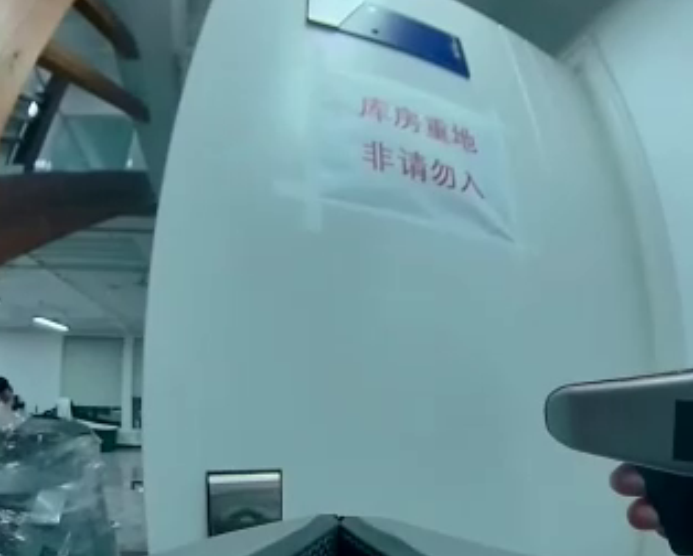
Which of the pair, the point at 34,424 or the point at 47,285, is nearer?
the point at 34,424

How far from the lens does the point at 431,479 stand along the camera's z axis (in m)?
0.32

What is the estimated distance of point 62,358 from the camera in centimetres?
287.1

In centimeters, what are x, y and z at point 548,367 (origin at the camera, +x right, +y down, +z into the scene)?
(29.0, 11.6, 42.4)

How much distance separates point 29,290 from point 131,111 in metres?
3.22

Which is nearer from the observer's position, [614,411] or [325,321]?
[614,411]

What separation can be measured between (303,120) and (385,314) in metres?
0.25

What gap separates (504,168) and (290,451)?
500mm

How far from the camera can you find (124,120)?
2.42 m

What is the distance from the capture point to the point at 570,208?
21.65 inches

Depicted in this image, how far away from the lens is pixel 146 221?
2286 millimetres

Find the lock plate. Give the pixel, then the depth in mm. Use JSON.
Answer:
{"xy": [243, 497], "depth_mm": 245}

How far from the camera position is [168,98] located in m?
1.26

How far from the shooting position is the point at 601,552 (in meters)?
0.38

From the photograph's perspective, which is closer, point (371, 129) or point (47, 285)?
point (371, 129)

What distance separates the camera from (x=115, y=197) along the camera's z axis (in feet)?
4.07

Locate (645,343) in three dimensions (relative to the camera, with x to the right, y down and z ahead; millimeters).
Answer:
(625, 102, 557)

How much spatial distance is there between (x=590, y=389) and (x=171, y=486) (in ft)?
1.02
